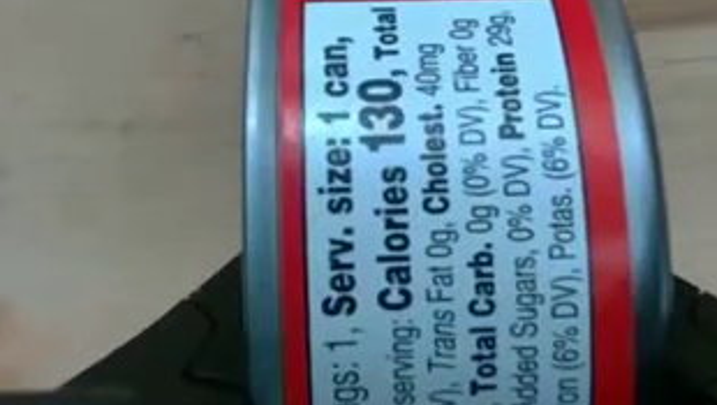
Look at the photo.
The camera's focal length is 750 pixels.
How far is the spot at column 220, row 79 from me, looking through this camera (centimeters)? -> 14.2 cm
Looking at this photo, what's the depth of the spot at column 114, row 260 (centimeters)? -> 15.6 cm
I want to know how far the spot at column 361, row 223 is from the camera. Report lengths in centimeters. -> 6.5 cm
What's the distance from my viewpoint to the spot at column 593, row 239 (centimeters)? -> 6.4 cm
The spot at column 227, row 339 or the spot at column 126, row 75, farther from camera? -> the spot at column 126, row 75
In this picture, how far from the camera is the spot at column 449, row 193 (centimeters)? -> 6.4 cm
